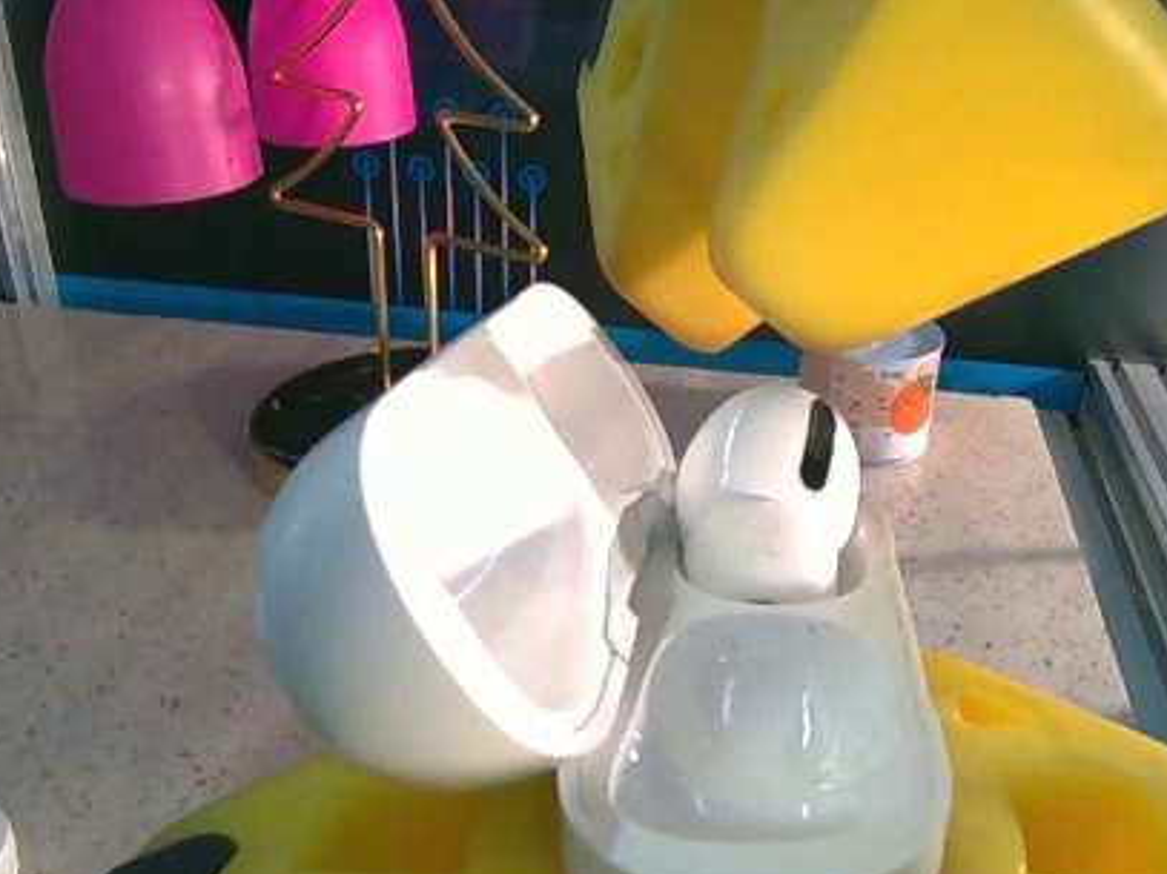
> Does the earbud @ x=769, y=477 measure less than 0.025 meters in width?
yes
> Which way across the photo must the earbud @ x=769, y=477 be dragged so that it reaches the lid @ x=451, y=560? Answer right or left.
left
> To be at the lid @ x=451, y=560, must the earbud @ x=769, y=477 go farther from the camera or closer to it?
closer
